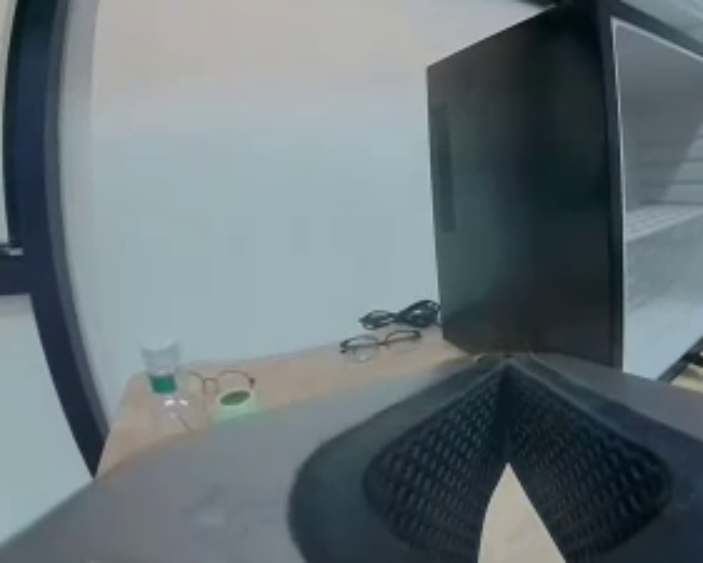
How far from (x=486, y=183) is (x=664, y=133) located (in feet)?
1.297

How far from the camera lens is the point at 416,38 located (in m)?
0.978

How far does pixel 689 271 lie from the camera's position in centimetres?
50.5

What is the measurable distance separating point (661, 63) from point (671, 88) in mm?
166

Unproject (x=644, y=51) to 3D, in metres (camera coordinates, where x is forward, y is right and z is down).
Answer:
(0.293, 0.331, -0.262)

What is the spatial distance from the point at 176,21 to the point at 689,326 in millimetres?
1251

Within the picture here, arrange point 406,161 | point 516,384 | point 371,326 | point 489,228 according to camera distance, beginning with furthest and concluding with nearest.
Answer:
point 406,161 > point 371,326 > point 489,228 > point 516,384

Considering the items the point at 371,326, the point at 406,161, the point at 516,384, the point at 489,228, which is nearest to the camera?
the point at 516,384

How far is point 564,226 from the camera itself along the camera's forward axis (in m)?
0.338

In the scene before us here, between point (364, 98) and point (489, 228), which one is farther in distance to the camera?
point (364, 98)

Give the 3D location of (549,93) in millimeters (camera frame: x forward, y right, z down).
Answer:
(310, 191, -185)

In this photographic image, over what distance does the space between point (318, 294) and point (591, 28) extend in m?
0.924

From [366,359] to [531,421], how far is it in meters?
0.586

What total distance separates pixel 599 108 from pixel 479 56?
0.204 m

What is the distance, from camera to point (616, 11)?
0.232m

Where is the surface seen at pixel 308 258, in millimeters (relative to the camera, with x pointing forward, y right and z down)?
(1048, -112, -57)

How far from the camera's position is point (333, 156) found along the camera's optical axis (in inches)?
39.49

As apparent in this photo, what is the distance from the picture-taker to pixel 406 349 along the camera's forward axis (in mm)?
692

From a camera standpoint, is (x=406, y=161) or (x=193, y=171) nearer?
(x=193, y=171)

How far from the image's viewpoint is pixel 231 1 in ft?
2.750

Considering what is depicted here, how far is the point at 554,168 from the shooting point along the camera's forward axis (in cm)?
33.1

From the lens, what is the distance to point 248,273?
1019 mm

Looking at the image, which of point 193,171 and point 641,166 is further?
point 193,171
